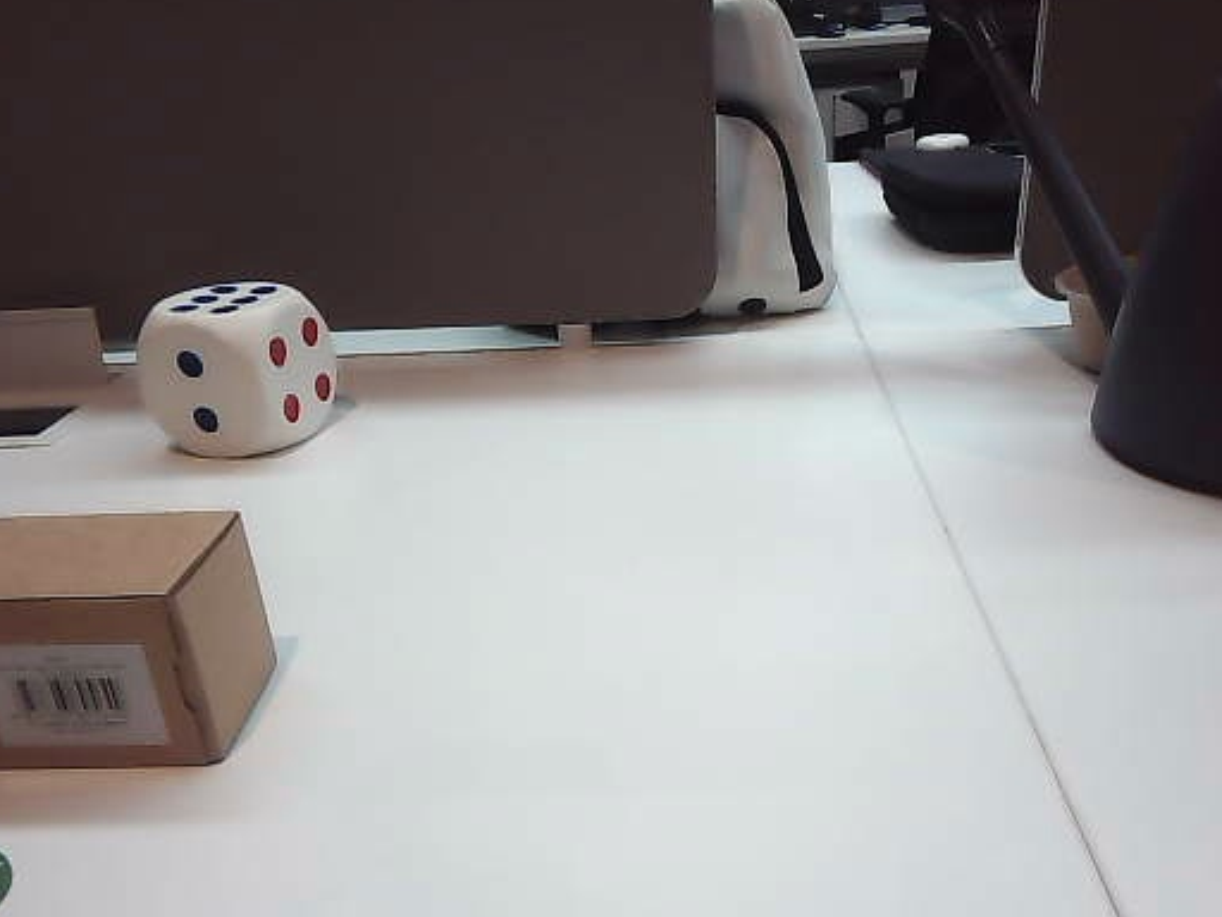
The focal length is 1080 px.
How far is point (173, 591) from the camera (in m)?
0.348
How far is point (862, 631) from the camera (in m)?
0.428
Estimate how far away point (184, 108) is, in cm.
69.1
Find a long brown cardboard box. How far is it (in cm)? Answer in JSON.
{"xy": [53, 636], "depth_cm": 35.3}
